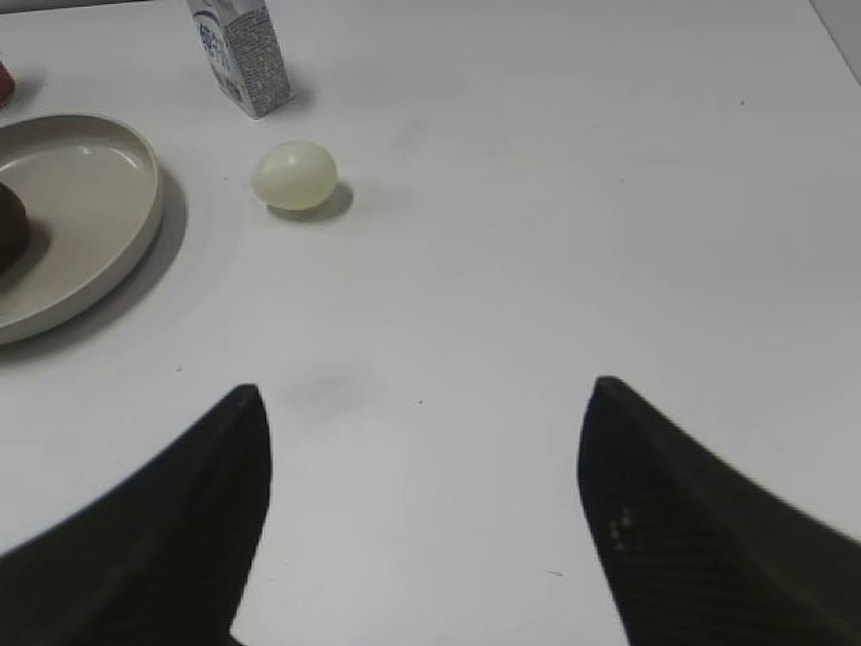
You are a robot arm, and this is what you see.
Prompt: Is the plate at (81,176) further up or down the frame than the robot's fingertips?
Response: up

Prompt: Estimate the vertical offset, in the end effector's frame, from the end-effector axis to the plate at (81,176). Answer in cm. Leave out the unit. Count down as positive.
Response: 4

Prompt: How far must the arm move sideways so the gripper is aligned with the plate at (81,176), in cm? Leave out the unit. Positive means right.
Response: -23

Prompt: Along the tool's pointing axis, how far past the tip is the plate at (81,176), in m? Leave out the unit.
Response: 0.35

